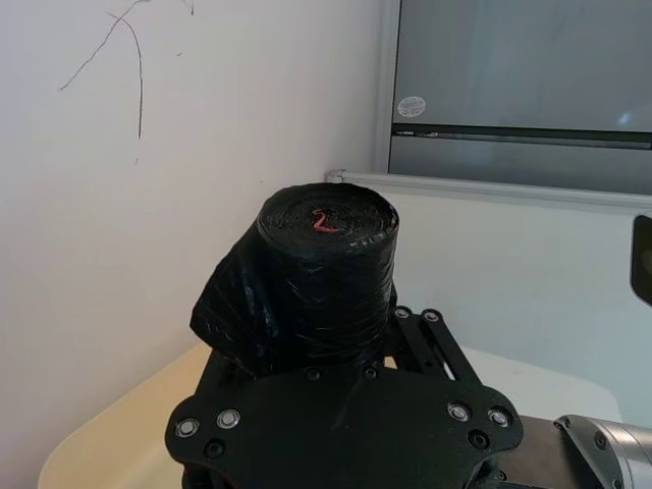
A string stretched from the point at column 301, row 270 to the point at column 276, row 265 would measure 0.8 centimeters.
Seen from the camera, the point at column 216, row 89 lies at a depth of 46.2 centimeters.
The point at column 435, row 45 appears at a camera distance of 85.3 centimeters.
